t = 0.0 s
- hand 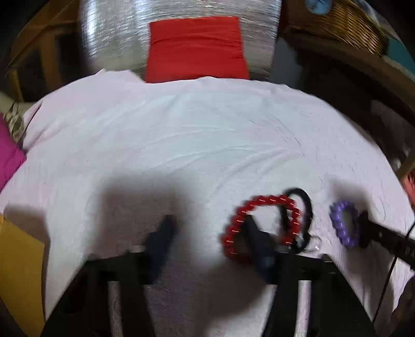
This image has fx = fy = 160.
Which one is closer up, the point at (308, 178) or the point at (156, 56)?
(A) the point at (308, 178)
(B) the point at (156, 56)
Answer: (A) the point at (308, 178)
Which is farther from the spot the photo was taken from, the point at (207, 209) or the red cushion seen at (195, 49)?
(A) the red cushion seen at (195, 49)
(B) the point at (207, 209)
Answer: (A) the red cushion seen at (195, 49)
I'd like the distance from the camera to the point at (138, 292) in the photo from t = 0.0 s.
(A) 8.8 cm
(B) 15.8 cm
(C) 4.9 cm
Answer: (C) 4.9 cm
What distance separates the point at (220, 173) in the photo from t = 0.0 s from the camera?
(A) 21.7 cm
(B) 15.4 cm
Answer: (B) 15.4 cm
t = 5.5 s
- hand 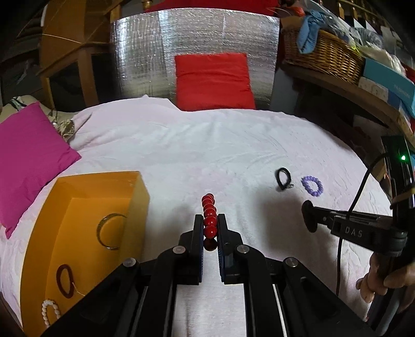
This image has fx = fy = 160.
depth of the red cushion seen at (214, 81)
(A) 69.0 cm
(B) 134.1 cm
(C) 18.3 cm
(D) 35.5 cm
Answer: (A) 69.0 cm
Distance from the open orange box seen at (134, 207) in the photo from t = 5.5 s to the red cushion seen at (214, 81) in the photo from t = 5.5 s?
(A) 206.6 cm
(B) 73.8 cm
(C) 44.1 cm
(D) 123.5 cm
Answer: (B) 73.8 cm
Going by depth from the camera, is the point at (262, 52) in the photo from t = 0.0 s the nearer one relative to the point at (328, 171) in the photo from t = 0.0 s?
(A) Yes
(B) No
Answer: (B) No
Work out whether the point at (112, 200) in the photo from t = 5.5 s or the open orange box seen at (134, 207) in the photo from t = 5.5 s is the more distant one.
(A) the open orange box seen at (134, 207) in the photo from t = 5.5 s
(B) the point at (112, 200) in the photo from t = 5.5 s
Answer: (B) the point at (112, 200) in the photo from t = 5.5 s
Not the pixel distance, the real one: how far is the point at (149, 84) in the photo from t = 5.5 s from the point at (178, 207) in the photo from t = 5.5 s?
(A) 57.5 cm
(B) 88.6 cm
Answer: (B) 88.6 cm
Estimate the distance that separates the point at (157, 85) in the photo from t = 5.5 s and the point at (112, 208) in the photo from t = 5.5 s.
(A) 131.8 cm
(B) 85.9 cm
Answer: (B) 85.9 cm
